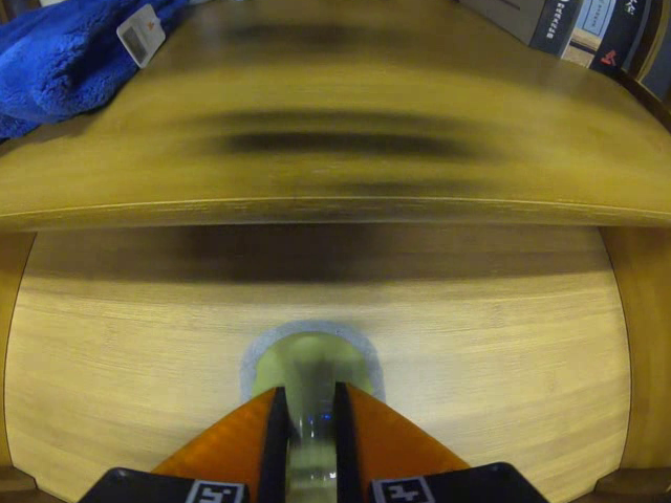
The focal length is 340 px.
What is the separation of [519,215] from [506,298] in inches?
5.36

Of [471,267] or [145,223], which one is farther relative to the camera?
[471,267]

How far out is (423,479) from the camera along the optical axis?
0.064 metres

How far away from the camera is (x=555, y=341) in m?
0.202

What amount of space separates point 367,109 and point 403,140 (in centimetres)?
2.4

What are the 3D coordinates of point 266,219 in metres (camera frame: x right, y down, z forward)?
(-0.021, -0.011, 0.104)

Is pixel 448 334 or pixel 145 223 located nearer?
pixel 145 223

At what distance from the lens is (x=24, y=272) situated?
206 mm

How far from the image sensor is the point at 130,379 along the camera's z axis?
17.8 cm

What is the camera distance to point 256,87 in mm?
130

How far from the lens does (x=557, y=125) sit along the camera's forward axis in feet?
0.426

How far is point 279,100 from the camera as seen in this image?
0.125 metres

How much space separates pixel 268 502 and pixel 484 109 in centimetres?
17.7

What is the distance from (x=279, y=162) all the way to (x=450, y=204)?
0.184 feet

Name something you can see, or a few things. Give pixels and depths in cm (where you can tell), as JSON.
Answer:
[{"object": "countertop", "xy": [312, 160], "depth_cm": 10.7}, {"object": "clear glass", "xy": [310, 371]}, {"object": "drawer", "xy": [104, 371], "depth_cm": 17.8}, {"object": "blue towel", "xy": [39, 66]}]

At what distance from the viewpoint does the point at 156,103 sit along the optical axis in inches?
4.92

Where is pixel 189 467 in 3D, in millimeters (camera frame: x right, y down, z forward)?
(-40, 70, 71)

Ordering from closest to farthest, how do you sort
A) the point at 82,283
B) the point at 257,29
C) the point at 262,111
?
the point at 262,111 < the point at 257,29 < the point at 82,283
